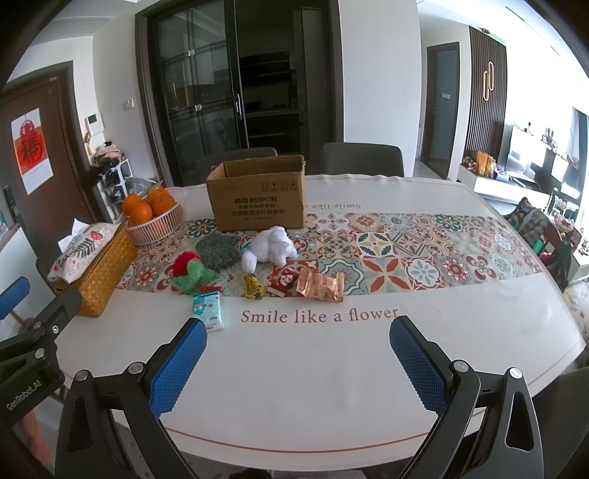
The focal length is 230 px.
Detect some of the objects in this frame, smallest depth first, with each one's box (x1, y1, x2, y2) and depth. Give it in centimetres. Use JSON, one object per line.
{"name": "blue tissue packet", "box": [193, 291, 224, 331], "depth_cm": 36.8}
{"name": "brown snack packet", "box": [296, 267, 344, 303], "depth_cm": 40.2}
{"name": "green red plush toy", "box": [171, 251, 221, 295], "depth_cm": 40.5}
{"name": "yellow toy", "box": [243, 274, 268, 300], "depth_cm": 41.0}
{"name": "white plush toy", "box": [241, 226, 297, 274], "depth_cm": 45.5}
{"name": "dark green plush toy", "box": [195, 233, 240, 272], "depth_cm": 47.9}
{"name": "cardboard box", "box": [206, 155, 305, 231], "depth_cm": 51.0}
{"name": "orange fruit", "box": [130, 202, 153, 225], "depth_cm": 51.7}
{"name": "orange fruit", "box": [151, 194, 176, 216], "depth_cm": 54.6}
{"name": "pink plastic basket", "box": [128, 187, 185, 246], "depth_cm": 56.4}
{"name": "orange fruit", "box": [146, 188, 170, 206], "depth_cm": 57.7}
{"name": "orange fruit", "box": [122, 194, 143, 216], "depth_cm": 59.2}
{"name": "dark gray chair", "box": [190, 147, 277, 184], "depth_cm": 86.5}
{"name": "dark gray chair", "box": [321, 143, 404, 177], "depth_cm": 86.8}

